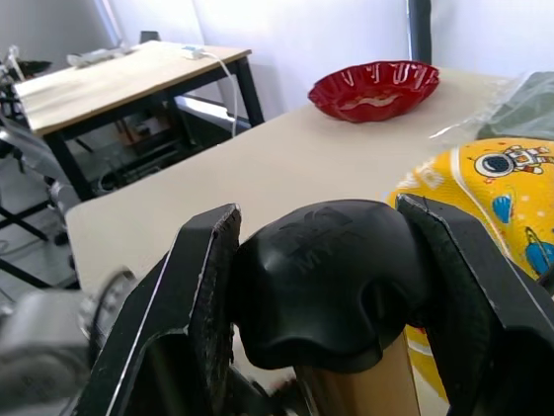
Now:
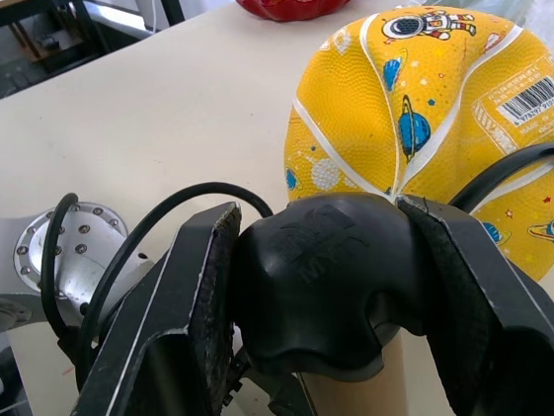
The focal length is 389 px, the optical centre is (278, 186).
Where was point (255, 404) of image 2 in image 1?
out of view
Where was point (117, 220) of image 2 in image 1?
hidden
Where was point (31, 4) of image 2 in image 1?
[134, 104]
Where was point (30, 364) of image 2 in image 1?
out of view
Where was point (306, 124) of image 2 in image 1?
hidden
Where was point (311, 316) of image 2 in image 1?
on the gripper
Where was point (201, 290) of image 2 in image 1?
on the gripper
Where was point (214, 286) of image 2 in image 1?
on the gripper
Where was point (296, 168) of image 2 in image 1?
hidden
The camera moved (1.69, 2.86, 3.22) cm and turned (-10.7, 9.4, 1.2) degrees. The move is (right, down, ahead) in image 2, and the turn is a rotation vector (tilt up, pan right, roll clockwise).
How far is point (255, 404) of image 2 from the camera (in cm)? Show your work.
In image 1: out of view, so can't triangulate
Depth by eye ≈ 22.0 cm
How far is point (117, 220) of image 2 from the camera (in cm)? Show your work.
In image 1: hidden, so can't triangulate
Depth by eye ≈ 22.5 cm
